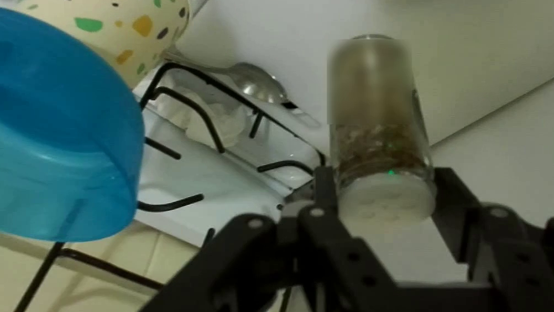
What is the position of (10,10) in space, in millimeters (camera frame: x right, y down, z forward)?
(-108, -59, 174)

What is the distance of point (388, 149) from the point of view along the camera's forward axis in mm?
157

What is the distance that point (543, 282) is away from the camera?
8.4 centimetres

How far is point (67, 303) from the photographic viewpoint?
44.8 centimetres

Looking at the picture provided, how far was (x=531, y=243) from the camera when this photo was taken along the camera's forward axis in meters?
0.098

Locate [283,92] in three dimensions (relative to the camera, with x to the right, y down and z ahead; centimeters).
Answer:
(0.8, -6.7, 42.9)

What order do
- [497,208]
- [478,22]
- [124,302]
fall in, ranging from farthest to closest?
[124,302], [478,22], [497,208]

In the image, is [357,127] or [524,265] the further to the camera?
[357,127]

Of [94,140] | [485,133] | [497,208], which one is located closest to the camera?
[497,208]

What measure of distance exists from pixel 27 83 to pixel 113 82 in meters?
0.035

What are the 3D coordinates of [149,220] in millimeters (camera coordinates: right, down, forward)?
(-150, 76, 493)

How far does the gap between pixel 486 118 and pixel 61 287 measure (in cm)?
49.6

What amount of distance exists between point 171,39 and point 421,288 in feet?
0.747

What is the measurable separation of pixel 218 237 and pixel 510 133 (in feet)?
1.272

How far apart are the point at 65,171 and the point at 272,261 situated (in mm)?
166

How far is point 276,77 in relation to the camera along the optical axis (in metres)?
0.425

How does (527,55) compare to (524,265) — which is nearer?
(524,265)

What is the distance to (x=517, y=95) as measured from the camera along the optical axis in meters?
0.409

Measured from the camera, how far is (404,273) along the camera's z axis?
0.419 metres

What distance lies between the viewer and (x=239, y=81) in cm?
42.4

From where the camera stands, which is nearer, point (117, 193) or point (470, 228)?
point (470, 228)

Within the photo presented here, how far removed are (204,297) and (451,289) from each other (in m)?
0.057

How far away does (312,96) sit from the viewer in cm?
43.8
